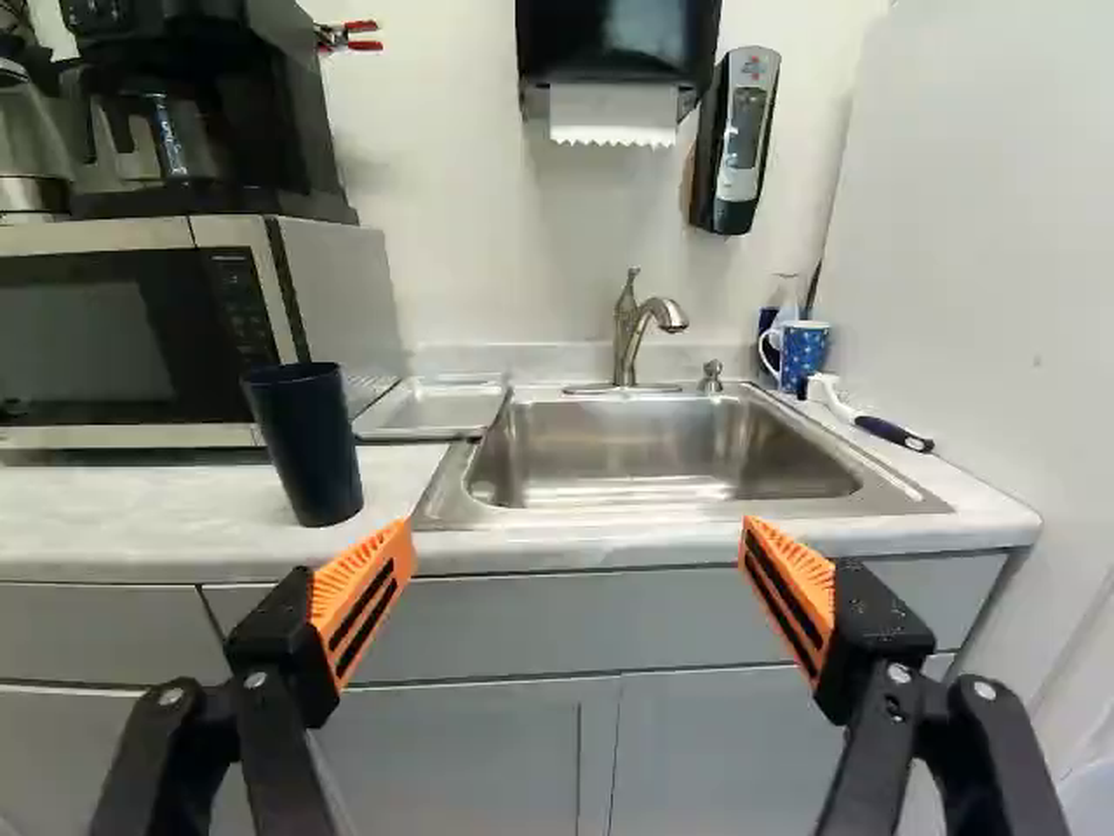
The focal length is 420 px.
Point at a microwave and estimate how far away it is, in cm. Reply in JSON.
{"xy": [136, 321], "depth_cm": 51.0}
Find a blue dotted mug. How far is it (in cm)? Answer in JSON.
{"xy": [803, 335], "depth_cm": 82.0}
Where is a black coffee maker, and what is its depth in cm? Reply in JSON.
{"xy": [199, 96], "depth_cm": 54.3}
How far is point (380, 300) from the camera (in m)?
0.80
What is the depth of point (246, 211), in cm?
49.6
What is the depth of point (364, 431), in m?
0.67
